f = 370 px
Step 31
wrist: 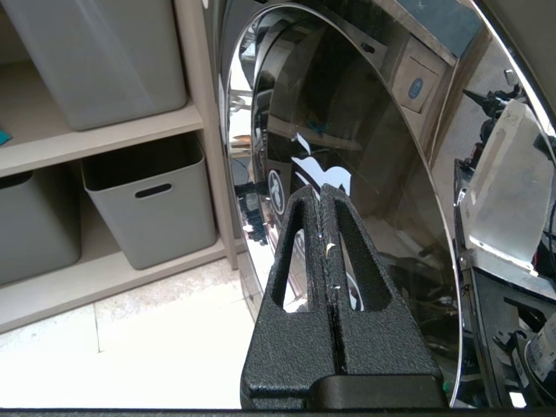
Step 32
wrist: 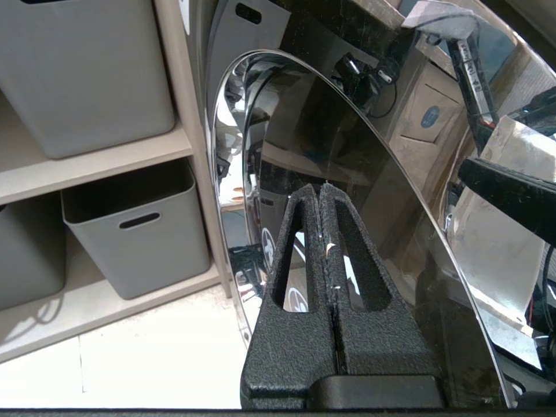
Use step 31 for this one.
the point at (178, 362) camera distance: 85.2 cm
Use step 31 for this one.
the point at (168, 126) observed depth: 74.0 cm
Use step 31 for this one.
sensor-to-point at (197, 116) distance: 75.7 cm
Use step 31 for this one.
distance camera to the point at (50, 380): 83.5 cm
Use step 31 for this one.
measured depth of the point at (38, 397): 81.1 cm
